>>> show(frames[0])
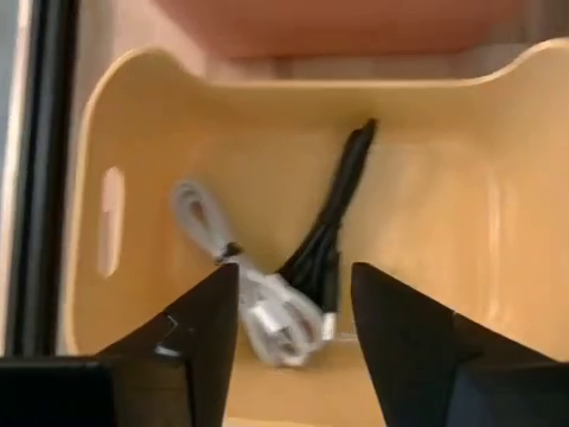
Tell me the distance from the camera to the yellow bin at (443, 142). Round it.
0.21 meters

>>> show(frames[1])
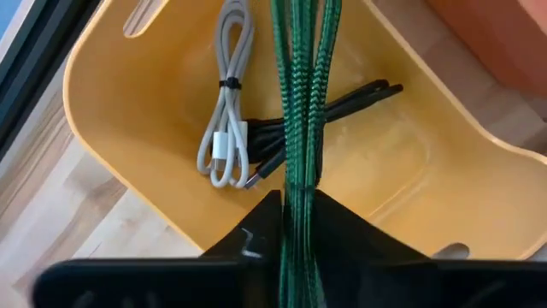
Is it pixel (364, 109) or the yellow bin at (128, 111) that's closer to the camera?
The yellow bin at (128, 111)

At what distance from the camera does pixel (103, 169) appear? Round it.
0.22 meters

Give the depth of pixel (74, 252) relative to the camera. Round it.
0.25 meters

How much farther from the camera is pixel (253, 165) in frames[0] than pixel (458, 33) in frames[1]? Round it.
0.06 meters

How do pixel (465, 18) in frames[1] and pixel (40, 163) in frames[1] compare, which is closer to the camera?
Pixel (465, 18) in frames[1]

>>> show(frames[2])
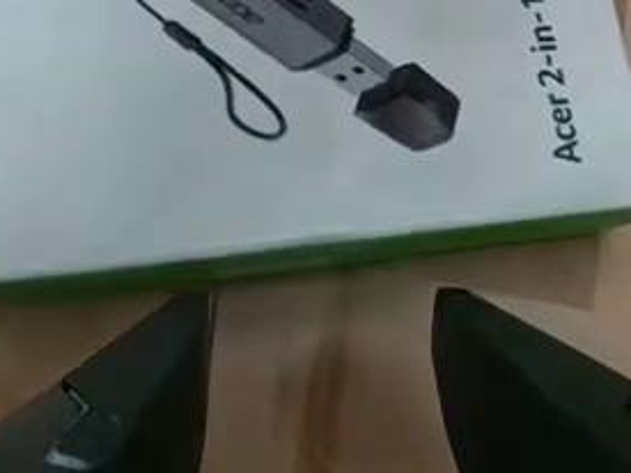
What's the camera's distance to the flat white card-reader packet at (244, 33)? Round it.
0.12 meters

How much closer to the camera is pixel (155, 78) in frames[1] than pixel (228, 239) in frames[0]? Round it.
0.04 meters

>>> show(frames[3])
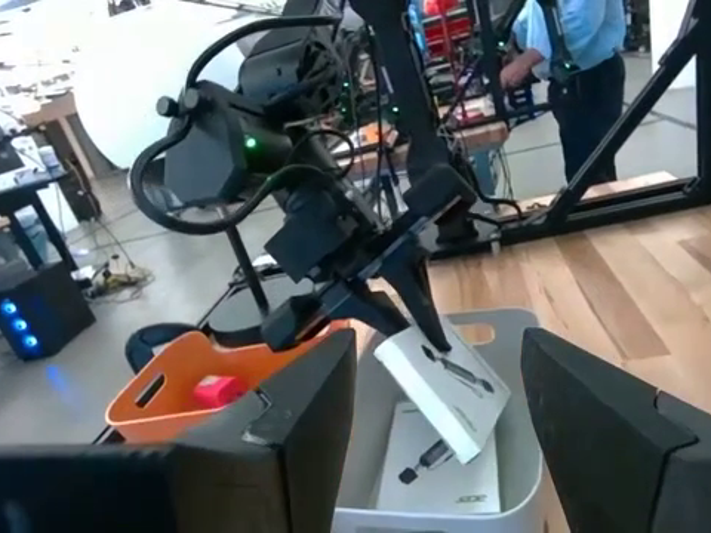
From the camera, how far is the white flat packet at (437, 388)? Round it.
0.28 meters

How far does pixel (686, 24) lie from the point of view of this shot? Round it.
0.55 meters

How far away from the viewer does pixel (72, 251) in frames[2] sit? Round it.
0.11 meters

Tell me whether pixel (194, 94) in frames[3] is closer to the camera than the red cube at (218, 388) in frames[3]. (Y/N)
Y

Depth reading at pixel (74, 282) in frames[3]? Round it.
3.65 meters

